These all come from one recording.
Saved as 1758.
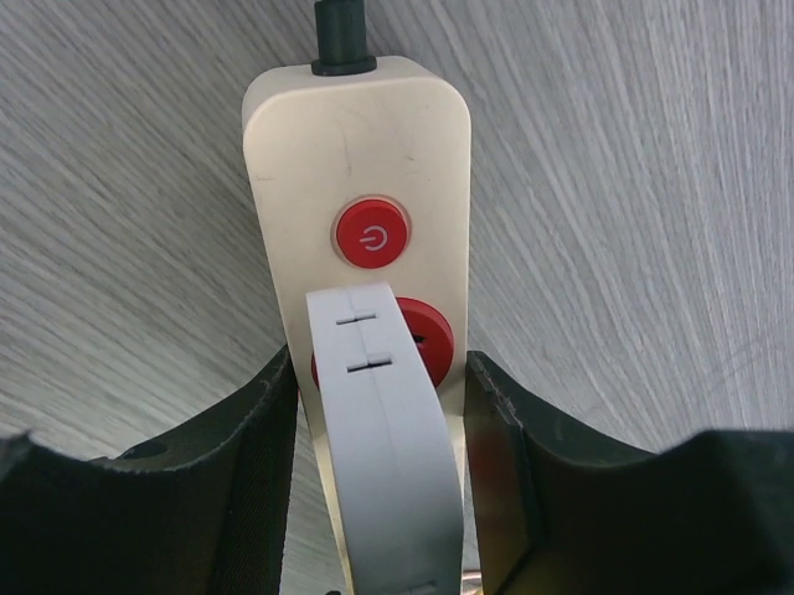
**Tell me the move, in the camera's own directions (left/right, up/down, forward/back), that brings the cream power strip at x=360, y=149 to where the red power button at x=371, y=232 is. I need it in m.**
0.002 m to the right, 0.015 m down, 0.008 m forward

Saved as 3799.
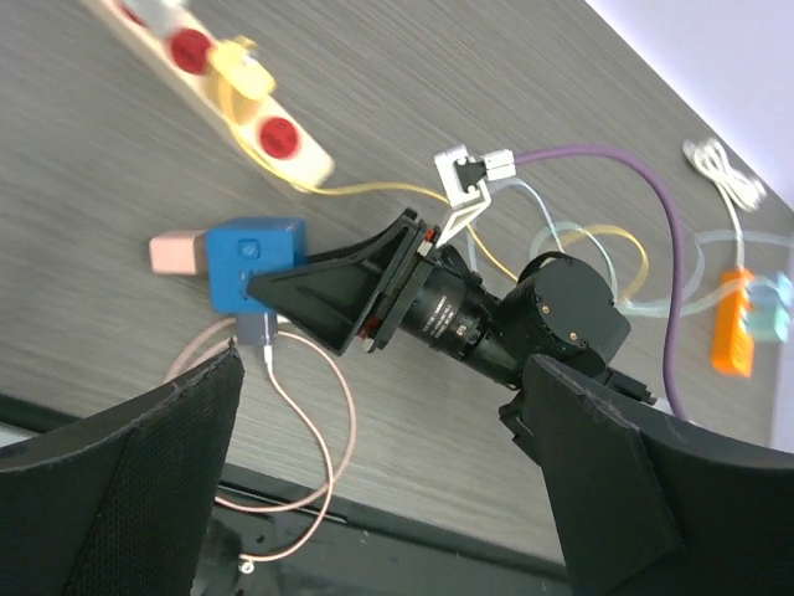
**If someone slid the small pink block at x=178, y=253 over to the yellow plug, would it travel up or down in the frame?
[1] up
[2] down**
[1] up

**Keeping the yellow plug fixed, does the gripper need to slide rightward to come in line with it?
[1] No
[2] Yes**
[1] No

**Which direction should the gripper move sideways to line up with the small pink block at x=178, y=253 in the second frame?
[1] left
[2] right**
[1] left

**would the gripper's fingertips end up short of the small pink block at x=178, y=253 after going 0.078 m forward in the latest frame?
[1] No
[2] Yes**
[2] Yes

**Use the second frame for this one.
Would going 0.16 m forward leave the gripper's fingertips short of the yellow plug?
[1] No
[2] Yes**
[2] Yes

